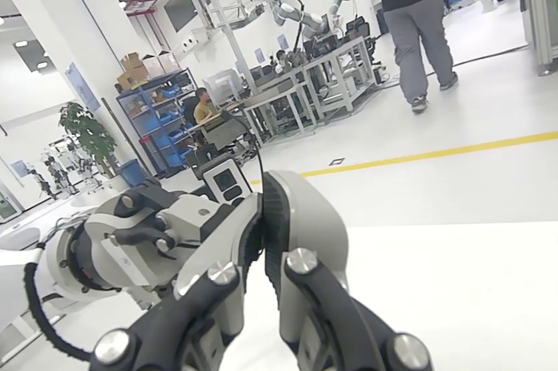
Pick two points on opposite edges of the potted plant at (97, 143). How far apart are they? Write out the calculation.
True size ≈ 127.3 cm
Opposite edges: (64, 106), (118, 165)
Size in the image = sqrt((118 - 64)^2 + (165 - 106)^2) = 80 px
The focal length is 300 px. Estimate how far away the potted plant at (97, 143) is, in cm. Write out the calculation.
Depth = focal length * true size / size in the image = 300 * 127.3 / 80 = 477.4 cm
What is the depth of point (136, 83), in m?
4.543
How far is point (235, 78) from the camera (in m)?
4.235
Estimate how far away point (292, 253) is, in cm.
8.8
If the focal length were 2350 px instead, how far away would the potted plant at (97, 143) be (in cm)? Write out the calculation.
Depth = focal length * true size / size in the image = 2350 * 127.3 / 80 = 3739.4 cm
